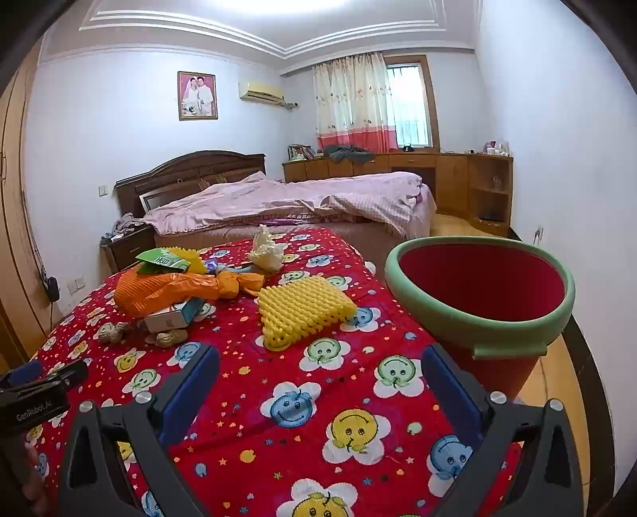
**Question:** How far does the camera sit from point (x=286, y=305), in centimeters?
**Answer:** 22.4 cm.

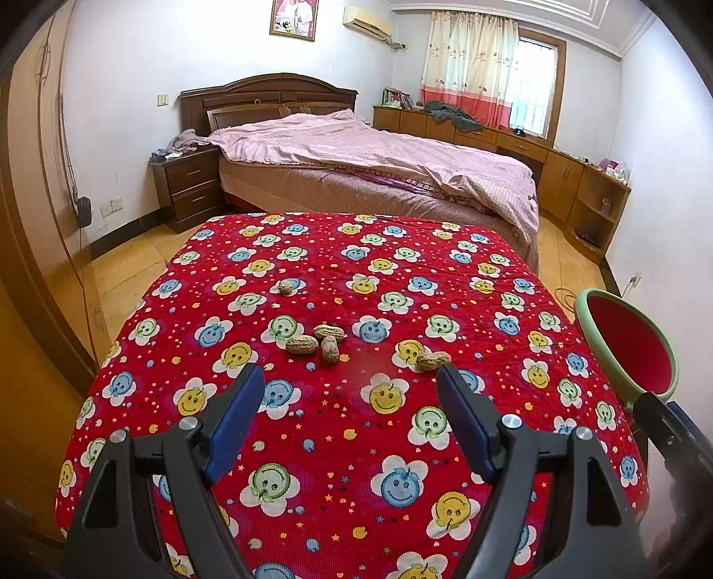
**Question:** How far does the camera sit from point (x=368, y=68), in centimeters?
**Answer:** 264.1 cm.

